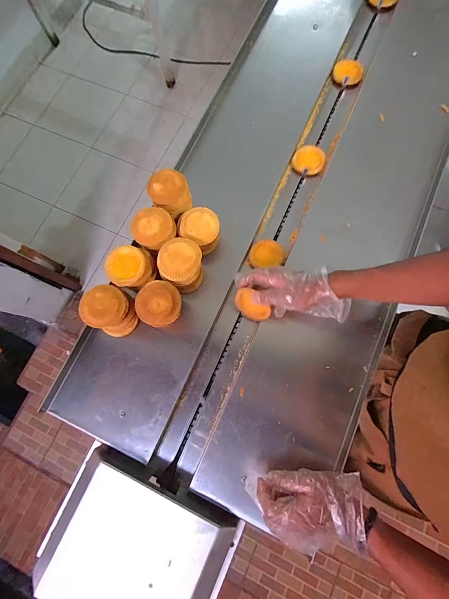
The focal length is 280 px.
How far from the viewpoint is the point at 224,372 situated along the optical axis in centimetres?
54.5

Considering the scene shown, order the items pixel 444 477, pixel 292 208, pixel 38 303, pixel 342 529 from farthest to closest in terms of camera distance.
1. pixel 38 303
2. pixel 292 208
3. pixel 342 529
4. pixel 444 477

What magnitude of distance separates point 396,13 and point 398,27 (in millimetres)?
29

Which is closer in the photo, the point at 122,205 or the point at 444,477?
the point at 444,477

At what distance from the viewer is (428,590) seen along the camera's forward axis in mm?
322

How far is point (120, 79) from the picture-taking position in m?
1.538

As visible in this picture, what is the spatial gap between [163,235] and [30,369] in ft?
4.683

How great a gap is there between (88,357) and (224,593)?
6.199ft

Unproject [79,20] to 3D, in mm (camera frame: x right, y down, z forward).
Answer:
(-859, -1652, 1686)

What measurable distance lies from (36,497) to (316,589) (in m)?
1.609

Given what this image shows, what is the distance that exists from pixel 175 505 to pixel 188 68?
2.047m

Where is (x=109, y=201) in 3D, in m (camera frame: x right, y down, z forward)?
(-0.605, -0.518, 1.500)

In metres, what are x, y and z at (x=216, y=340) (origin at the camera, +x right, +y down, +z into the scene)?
(-0.017, 0.081, 0.561)

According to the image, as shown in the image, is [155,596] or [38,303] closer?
[155,596]

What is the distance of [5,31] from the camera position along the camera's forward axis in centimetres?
143.5

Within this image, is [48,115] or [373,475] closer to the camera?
[373,475]

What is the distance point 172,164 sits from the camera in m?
1.559

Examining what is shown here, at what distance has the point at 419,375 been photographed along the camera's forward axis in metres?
0.308

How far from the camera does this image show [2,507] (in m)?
1.650

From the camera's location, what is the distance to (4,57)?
1.478 metres

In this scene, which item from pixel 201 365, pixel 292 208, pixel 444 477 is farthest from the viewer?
pixel 292 208

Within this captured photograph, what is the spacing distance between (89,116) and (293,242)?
5.289 ft

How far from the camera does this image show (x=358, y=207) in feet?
1.920
